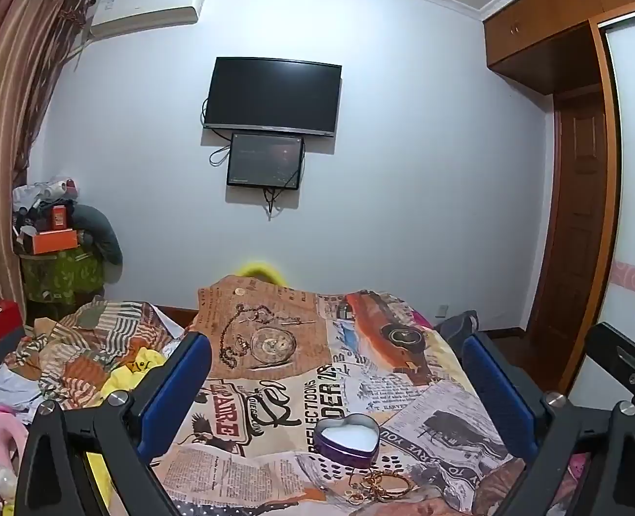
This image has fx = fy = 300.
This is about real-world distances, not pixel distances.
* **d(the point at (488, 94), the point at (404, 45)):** 0.71 m.
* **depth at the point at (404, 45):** 1.53 m.
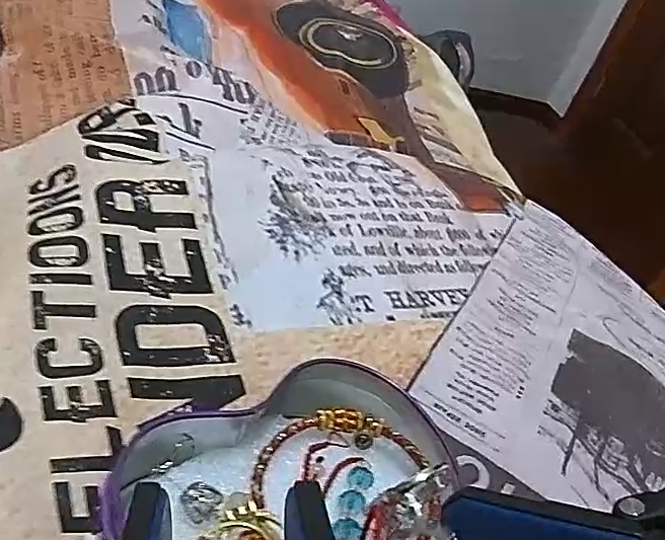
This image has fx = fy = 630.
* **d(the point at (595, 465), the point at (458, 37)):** 1.60 m.
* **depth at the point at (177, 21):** 0.54 m.
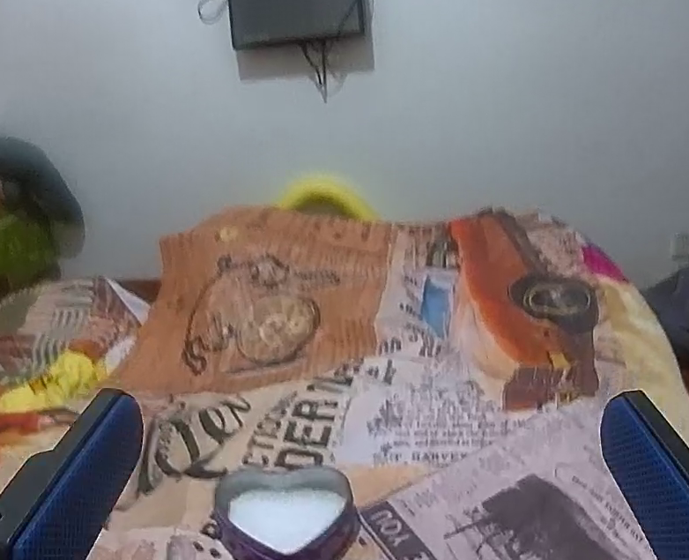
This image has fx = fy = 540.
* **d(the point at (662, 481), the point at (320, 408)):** 0.45 m.
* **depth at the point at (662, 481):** 0.09 m.
